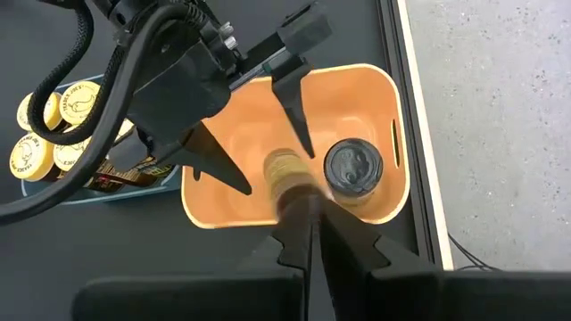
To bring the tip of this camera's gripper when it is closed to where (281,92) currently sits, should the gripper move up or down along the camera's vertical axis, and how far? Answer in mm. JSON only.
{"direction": "up", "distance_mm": 67}

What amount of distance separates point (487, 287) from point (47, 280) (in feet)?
1.631

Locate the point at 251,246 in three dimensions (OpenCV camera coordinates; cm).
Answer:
(-4.0, 9.5, 32.9)

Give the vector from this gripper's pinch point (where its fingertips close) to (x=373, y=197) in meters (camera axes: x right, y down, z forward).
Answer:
(0.065, 0.013, 0.146)

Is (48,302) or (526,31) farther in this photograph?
(526,31)

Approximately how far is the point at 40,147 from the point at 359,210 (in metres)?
0.315

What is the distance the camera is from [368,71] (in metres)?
0.266

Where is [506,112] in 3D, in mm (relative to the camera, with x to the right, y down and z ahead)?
(773, -174, 1014)

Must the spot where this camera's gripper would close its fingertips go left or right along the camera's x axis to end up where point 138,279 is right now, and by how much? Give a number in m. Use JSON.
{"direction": "left", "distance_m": 0.028}

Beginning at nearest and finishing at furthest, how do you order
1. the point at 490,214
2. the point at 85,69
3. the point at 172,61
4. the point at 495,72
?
the point at 172,61, the point at 85,69, the point at 490,214, the point at 495,72

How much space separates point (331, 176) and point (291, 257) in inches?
6.41

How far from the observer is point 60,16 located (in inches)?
19.68

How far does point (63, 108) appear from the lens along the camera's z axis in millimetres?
300

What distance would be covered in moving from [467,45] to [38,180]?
4.369 feet

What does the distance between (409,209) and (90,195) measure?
36.7 centimetres

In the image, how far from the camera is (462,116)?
1042mm

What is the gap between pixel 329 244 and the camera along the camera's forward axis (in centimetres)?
8.8

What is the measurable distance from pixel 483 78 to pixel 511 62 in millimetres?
116

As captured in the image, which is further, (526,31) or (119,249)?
(526,31)

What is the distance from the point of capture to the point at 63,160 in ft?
0.914

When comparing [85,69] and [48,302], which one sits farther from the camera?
[85,69]

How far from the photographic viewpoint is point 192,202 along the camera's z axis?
277mm

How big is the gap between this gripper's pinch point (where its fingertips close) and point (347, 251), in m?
0.037

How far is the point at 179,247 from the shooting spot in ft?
1.138

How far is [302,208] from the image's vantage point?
0.317 feet

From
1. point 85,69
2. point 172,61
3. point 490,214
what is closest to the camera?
point 172,61

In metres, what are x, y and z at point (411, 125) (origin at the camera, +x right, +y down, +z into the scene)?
(0.133, -0.039, 0.309)
